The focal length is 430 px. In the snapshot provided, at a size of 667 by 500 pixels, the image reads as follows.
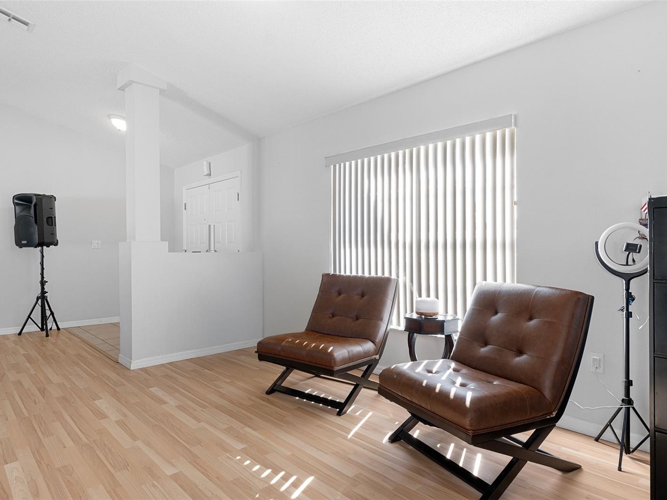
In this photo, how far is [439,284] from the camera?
11.1 feet

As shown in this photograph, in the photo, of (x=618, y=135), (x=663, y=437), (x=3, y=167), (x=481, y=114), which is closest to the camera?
(x=663, y=437)

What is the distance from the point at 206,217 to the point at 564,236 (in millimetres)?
4967

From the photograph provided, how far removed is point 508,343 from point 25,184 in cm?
629

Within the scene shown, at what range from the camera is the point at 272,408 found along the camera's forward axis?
295 centimetres

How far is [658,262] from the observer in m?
1.74

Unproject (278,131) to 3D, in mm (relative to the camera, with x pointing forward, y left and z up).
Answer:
(4894, 632, 1357)

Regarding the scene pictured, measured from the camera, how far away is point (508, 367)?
215 centimetres

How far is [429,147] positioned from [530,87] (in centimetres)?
85

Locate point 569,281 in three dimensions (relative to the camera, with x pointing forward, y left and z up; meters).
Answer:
(2.62, -1.46, -0.19)

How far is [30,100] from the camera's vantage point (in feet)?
17.3

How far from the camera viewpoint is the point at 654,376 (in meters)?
1.73

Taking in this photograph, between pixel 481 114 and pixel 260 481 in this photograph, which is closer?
pixel 260 481

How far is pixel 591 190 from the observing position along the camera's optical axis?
253 centimetres

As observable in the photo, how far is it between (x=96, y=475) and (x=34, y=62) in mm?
4042

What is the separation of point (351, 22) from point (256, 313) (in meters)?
3.25

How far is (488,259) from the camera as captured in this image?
3.05 meters

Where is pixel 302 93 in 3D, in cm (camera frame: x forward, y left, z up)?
(400, 29, 146)

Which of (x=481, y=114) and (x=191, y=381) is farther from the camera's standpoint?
(x=191, y=381)

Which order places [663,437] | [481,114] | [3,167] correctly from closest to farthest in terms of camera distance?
[663,437] < [481,114] < [3,167]

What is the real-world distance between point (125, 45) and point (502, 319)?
3.72m

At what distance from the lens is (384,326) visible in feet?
10.4
